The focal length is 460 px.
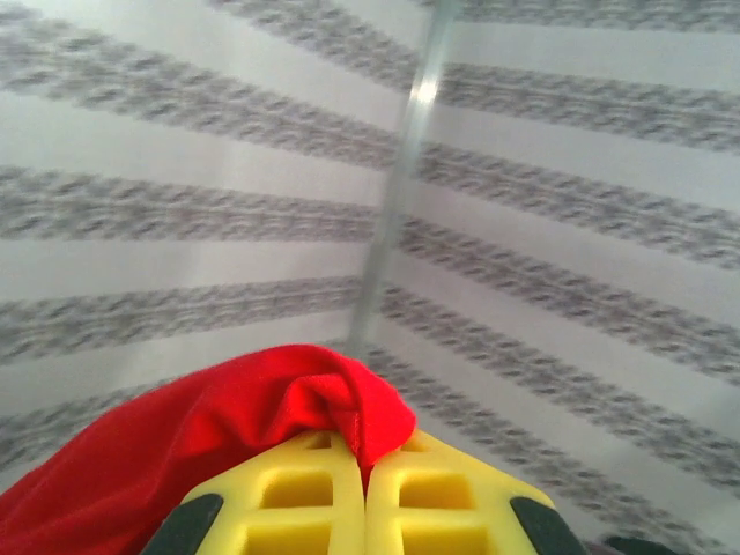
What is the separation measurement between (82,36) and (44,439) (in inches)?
17.24

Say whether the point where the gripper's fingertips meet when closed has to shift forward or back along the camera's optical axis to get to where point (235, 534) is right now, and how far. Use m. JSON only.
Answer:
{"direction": "back", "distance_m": 0.037}

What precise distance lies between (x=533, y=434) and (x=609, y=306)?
23.8 cm

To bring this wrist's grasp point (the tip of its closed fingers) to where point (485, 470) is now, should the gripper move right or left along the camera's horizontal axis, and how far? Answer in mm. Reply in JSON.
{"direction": "right", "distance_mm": 18}

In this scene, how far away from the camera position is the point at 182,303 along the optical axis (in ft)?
1.975

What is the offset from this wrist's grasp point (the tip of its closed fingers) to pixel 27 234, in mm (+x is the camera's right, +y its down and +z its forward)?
(-327, -80, 343)

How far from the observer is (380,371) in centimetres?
91.0

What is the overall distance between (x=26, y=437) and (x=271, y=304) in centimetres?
35.2

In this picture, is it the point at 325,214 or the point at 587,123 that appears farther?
the point at 325,214

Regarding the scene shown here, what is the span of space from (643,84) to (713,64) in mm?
74

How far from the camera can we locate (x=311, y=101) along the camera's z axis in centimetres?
64.2

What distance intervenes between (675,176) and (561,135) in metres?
0.161

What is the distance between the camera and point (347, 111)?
70.3cm

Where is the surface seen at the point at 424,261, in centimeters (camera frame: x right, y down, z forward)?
(11.3, -3.5, 82.7)

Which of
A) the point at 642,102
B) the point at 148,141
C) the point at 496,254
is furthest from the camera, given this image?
the point at 496,254

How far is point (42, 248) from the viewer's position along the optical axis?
0.451m

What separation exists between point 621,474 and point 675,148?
45.8cm

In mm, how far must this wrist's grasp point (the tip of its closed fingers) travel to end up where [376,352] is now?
826

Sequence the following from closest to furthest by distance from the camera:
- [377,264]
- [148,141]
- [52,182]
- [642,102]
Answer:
[52,182]
[148,141]
[642,102]
[377,264]

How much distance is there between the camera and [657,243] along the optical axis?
603mm

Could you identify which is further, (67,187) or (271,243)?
(271,243)

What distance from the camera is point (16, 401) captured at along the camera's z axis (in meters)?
0.485

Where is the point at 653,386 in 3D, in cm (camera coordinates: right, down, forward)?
(40.0, 14.5, 61.8)

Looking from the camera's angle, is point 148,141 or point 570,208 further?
point 570,208

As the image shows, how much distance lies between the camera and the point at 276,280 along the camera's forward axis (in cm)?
72.0

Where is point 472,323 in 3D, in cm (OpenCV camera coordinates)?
(18.8, 7.1, 77.9)

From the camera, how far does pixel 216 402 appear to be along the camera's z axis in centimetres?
9.3
